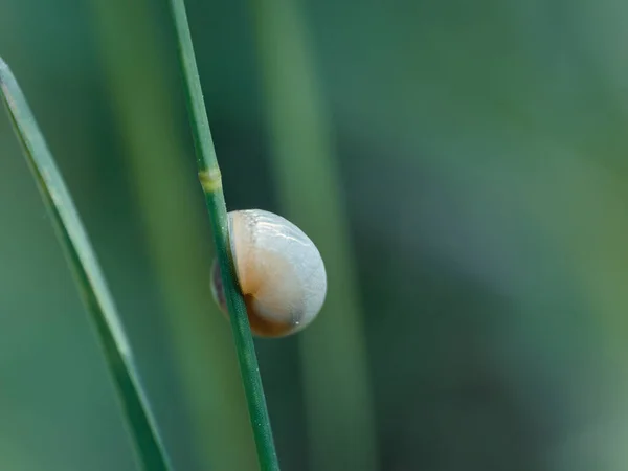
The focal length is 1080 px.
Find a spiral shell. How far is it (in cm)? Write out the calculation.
Location: (273, 273)
Endpoints: (248, 209), (296, 331)
Apparent size = √((296 - 248)² + (331 - 209)²) = 131 px
Real size ≈ 1.3 cm
Depth = focal length · real size / apparent size = 1080 · 1.3 / 131 = 10.7 cm
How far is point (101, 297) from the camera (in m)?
0.095
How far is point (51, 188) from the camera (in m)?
0.093
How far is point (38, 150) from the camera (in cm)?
9.2
